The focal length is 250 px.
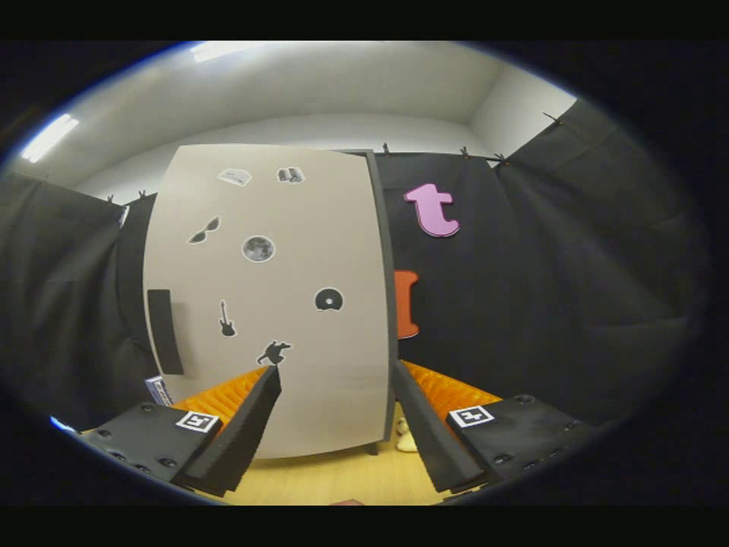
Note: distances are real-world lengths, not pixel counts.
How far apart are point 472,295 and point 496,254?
260mm

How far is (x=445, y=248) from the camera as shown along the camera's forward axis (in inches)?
40.40

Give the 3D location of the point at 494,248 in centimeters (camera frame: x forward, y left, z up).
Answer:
(104.9, -61.2, 14.0)

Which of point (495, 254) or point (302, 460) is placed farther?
point (495, 254)

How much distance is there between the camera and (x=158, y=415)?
0.06 metres

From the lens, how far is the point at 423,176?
1.08 metres

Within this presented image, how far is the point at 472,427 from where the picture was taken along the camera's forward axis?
2.78 inches

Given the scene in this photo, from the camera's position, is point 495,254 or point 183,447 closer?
point 183,447

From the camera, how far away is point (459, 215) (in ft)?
3.49

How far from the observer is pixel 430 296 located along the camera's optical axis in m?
0.98

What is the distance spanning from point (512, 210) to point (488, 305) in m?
0.58

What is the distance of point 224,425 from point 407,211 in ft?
3.49

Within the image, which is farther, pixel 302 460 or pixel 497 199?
pixel 497 199

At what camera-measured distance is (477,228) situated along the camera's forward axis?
3.473 ft

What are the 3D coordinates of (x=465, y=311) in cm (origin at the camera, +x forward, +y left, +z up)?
(99.3, -43.7, -18.1)

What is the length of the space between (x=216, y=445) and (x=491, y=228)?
1248mm

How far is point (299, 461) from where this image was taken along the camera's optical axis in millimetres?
447
